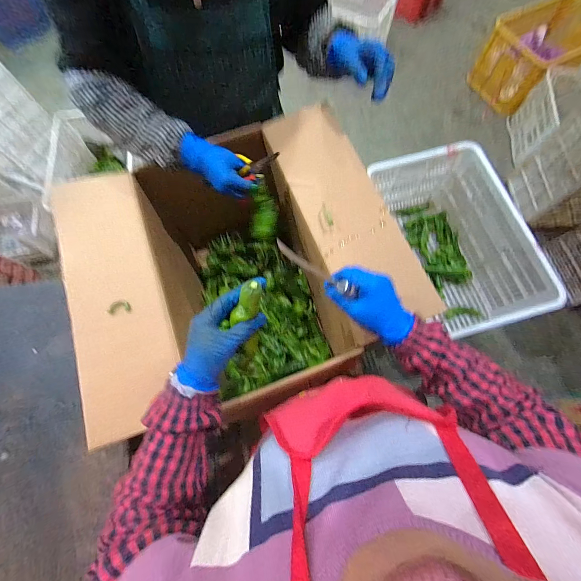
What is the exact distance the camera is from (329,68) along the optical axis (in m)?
0.56

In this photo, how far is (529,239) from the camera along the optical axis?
34.39 inches

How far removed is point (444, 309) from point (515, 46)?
1432 millimetres

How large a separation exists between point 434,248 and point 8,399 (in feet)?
4.39

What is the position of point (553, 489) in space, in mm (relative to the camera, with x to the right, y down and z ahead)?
(195, 147, 211)

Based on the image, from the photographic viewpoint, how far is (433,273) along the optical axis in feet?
3.80

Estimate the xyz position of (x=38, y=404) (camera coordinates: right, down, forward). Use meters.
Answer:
(-0.489, 0.222, 0.556)

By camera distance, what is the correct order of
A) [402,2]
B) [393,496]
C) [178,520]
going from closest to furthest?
[393,496], [178,520], [402,2]

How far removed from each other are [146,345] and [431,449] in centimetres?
43.0

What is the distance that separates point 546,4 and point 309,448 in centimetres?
228.2

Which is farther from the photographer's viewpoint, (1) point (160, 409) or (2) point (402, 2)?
(2) point (402, 2)

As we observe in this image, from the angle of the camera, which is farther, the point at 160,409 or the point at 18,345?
the point at 18,345

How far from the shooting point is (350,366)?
21.76 inches

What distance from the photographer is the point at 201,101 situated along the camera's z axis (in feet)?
1.79

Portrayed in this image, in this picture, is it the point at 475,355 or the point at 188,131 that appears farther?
the point at 188,131

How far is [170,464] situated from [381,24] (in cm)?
215.0

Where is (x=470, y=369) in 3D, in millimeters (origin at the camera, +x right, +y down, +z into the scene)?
(231, 101, 367)

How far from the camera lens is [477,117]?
1728 millimetres

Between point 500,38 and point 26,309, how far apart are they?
227.1 cm

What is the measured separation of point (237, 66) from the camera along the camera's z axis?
0.53 meters

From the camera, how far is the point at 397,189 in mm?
1091

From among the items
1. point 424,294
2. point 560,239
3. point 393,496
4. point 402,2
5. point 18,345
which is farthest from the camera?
point 402,2

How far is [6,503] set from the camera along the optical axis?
512 millimetres
